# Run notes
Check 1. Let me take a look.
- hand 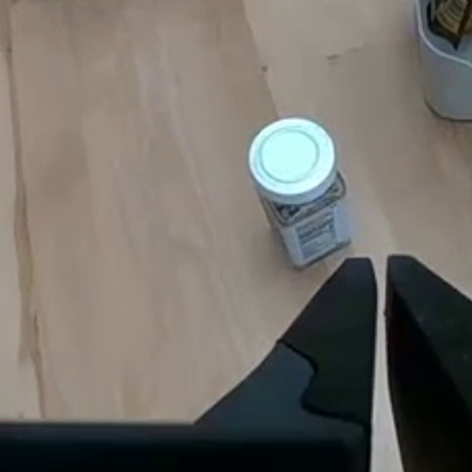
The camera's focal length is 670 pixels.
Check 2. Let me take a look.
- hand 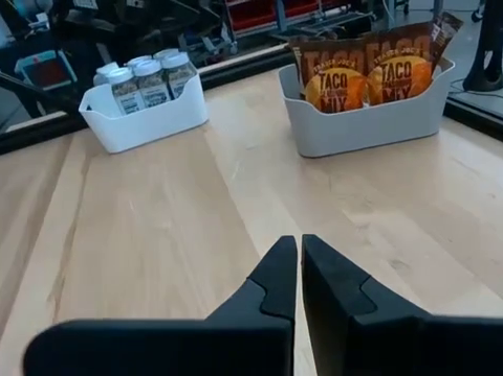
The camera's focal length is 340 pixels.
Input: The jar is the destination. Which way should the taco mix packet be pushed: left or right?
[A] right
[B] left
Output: B
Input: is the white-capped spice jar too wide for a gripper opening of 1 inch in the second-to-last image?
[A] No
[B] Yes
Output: B
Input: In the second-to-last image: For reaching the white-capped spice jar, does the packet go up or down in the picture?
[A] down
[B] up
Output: A
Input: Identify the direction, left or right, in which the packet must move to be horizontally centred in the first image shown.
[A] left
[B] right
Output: A
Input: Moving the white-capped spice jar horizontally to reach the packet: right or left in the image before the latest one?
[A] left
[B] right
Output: B
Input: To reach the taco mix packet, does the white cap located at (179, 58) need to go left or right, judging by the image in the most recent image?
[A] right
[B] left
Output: A
